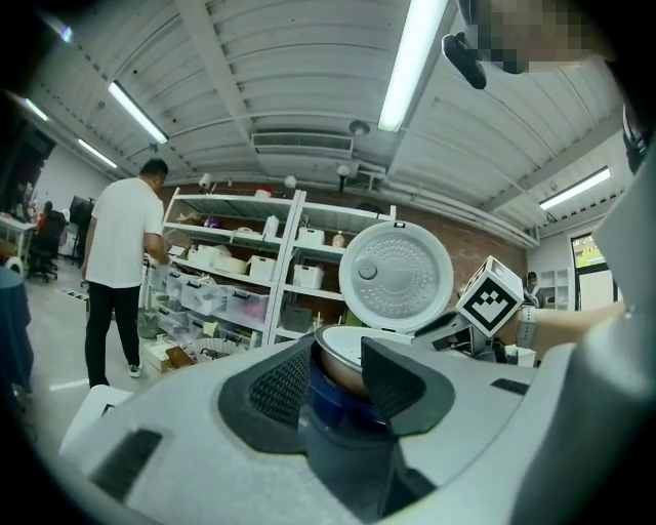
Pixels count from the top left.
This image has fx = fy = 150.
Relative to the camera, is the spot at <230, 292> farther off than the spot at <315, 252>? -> No
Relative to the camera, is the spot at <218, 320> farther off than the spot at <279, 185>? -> No
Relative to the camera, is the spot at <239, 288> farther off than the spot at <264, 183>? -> No
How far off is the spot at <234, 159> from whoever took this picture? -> About 214 centimetres
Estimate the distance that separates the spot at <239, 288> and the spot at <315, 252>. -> About 84 centimetres
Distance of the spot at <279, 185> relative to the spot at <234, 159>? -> About 107 centimetres
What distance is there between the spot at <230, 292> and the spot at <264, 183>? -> About 182 centimetres
